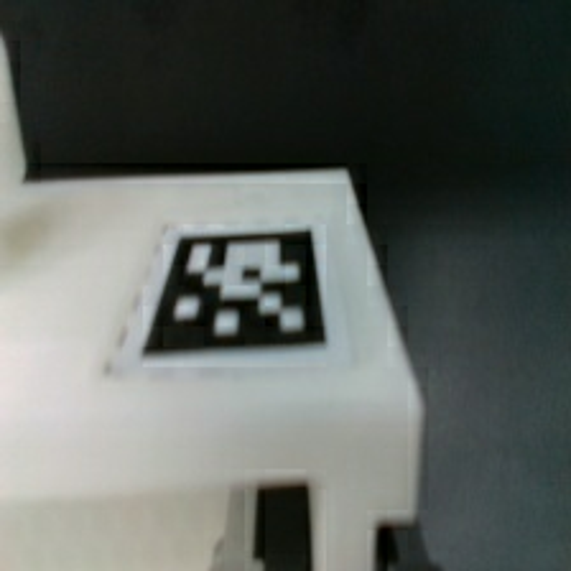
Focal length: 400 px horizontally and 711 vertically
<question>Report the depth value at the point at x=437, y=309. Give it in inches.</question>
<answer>3.5</answer>
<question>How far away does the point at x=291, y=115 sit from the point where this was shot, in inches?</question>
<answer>3.1</answer>
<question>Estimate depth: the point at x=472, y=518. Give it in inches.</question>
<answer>4.1</answer>
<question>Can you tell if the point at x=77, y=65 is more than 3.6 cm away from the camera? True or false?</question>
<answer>True.</answer>
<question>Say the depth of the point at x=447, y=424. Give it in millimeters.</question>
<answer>97</answer>
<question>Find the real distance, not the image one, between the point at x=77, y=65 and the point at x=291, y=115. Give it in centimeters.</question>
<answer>4.1</answer>
